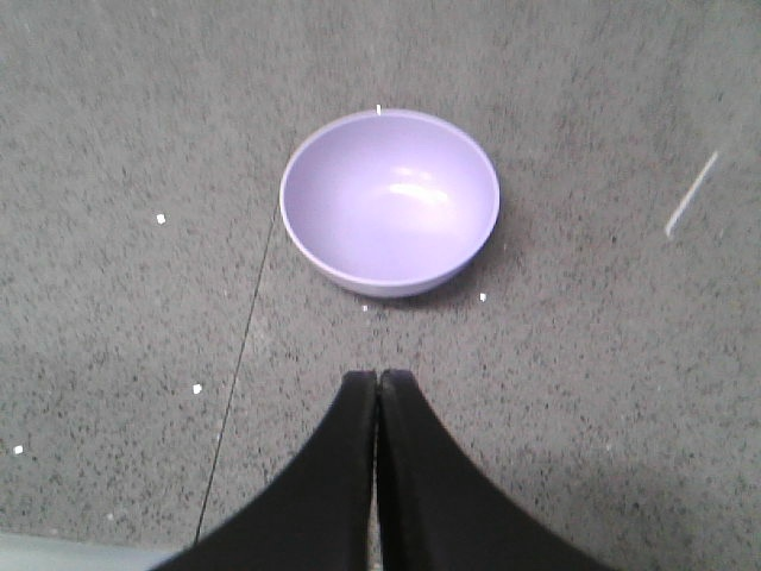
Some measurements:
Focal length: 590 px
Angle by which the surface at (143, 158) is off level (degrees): 0
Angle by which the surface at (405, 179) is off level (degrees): 36
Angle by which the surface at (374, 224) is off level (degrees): 4
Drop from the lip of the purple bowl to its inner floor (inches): 1.9
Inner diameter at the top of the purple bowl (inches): 4.9
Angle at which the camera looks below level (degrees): 61
